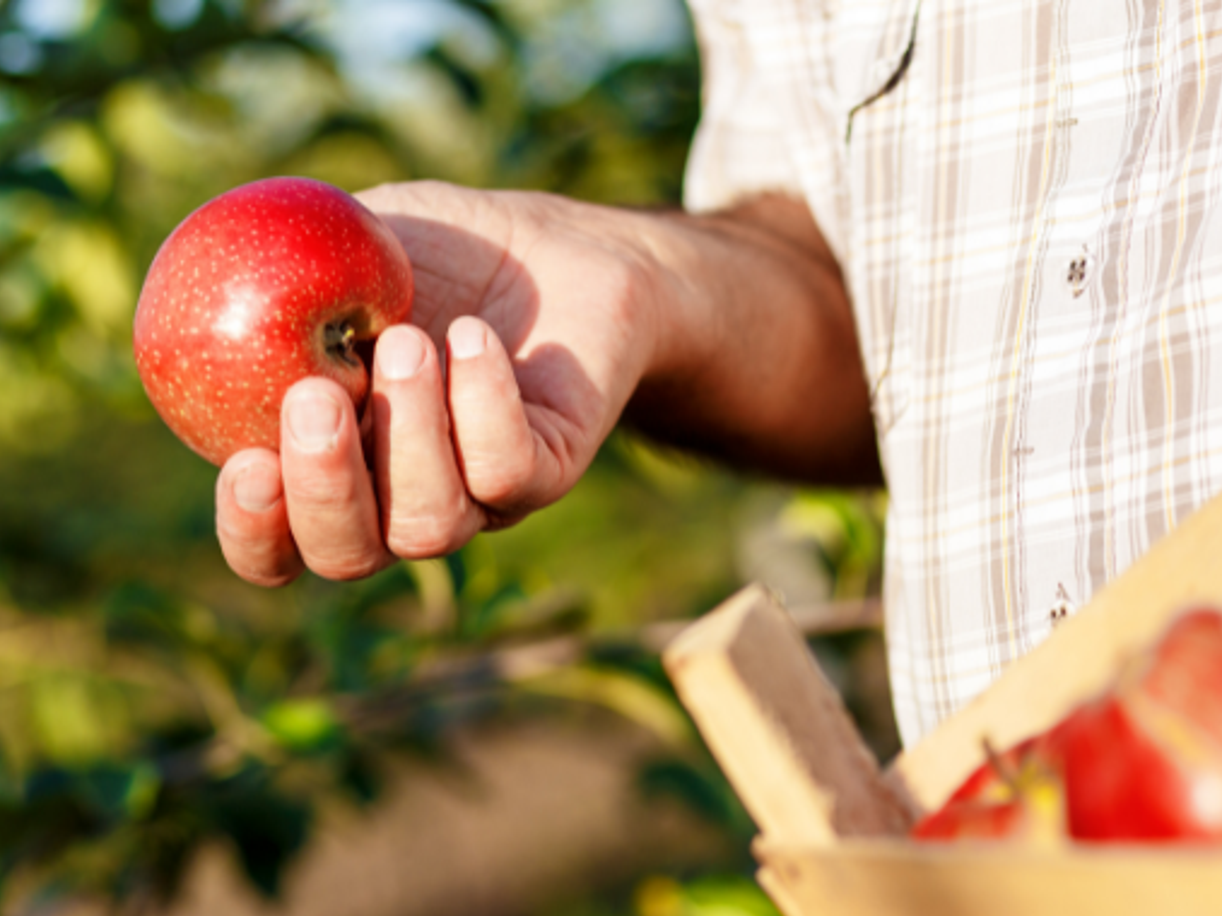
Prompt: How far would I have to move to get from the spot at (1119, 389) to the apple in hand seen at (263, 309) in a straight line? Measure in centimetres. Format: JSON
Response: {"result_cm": 20.4}

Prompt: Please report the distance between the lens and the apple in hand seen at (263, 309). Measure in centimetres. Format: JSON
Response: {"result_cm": 44.5}

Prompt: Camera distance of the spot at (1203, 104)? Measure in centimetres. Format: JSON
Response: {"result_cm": 38.3}

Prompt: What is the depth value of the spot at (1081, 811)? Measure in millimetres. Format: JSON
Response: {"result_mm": 265}

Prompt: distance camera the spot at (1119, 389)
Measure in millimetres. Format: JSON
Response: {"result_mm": 384}

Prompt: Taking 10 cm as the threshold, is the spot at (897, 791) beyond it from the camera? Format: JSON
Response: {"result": true}

